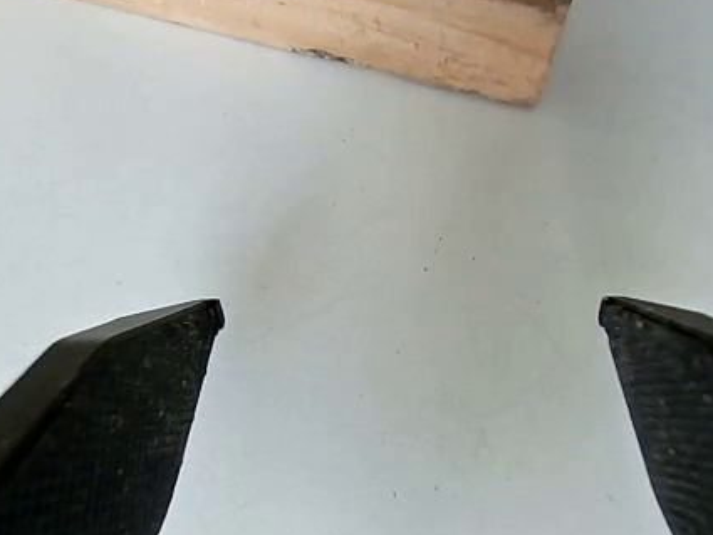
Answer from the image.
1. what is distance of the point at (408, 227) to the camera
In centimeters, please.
Depth: 12.0 cm.
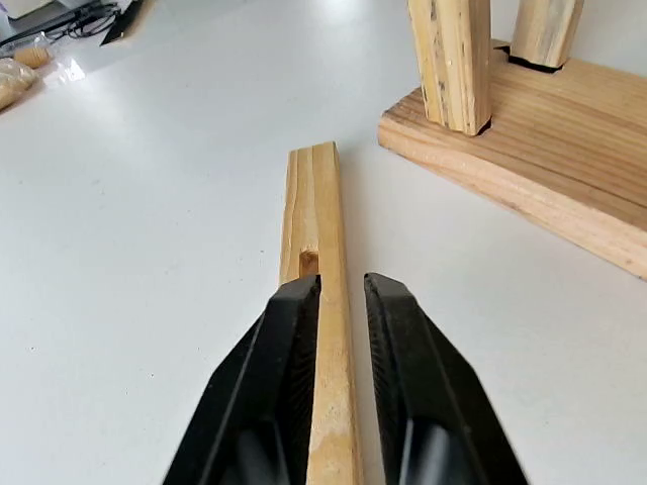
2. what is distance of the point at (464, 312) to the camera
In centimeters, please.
Depth: 16.1 cm.
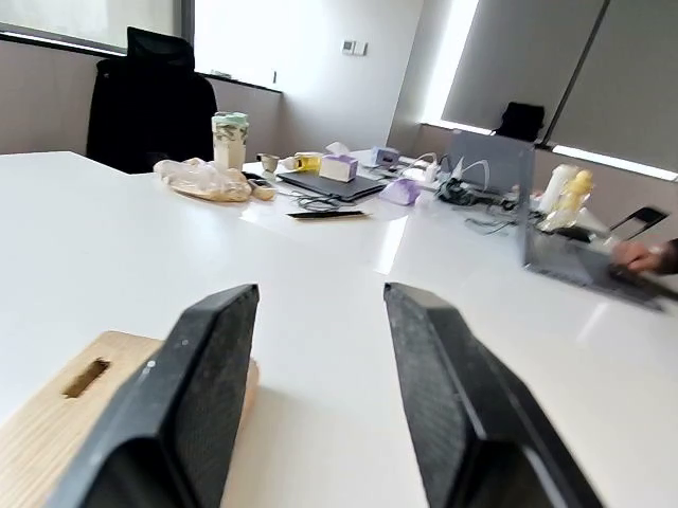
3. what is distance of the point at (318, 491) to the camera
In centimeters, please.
Depth: 20.3 cm.
